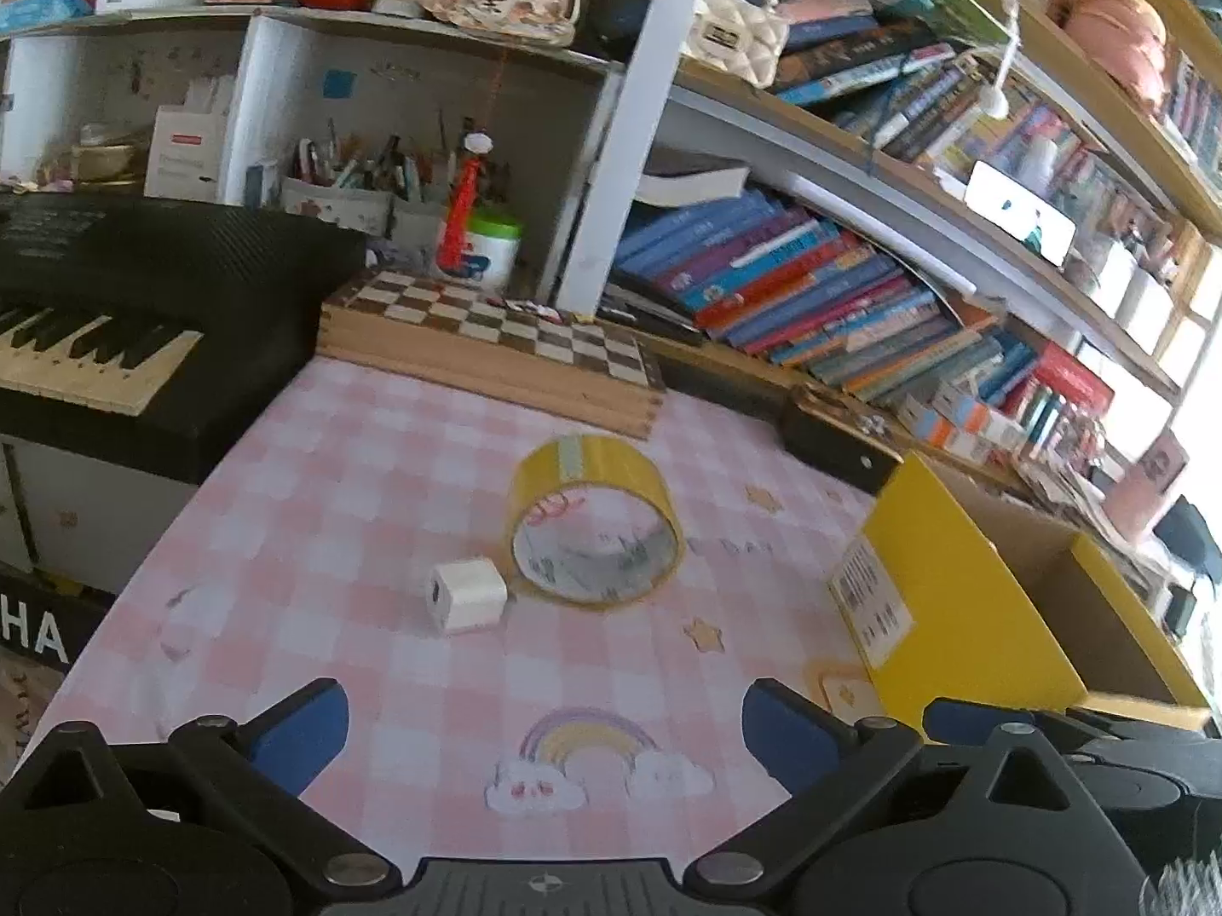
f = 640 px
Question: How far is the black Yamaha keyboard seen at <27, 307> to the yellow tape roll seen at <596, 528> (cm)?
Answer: 52.4

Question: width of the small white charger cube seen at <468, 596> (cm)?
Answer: 3.7

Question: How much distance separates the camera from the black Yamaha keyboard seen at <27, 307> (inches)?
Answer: 15.6

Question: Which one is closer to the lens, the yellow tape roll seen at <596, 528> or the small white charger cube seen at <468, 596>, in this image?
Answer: small white charger cube

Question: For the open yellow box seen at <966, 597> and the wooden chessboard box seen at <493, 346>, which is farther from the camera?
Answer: wooden chessboard box

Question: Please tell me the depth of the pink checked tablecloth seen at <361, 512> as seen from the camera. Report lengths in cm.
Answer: 35.2

